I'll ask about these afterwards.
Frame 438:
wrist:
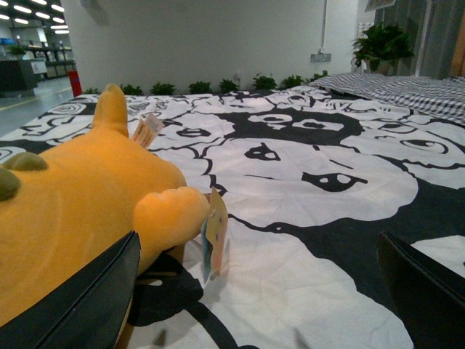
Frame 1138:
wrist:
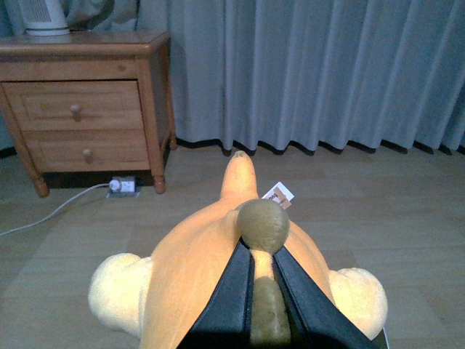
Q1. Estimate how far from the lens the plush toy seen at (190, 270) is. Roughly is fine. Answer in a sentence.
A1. Its depth is about 4 inches.

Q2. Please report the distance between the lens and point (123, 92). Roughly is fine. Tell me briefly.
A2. Depth: 33 inches.

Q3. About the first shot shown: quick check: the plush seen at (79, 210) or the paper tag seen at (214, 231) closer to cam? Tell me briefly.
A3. Closer: the plush

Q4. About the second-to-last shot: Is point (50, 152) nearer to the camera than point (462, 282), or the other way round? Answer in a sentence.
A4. Pretty sure it's point (462, 282).

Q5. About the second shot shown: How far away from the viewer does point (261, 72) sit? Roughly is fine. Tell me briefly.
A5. Roughly 45 inches.

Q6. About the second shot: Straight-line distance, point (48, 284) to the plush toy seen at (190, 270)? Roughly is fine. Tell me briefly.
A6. ~32 inches

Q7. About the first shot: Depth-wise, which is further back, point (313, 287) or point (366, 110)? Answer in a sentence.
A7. I'd go with point (366, 110).

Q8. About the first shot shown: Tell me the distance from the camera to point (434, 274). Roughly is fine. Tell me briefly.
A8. Roughly 3 inches from the viewpoint.

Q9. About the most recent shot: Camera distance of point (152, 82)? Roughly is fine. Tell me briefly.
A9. Close to 33 inches.

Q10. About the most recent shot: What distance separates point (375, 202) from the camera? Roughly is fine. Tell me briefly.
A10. About 42 inches from the camera.

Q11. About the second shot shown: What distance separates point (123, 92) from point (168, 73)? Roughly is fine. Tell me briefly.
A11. Straight line: 13 inches.

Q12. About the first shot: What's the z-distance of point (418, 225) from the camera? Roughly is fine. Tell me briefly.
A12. Somewhere near 12 inches.

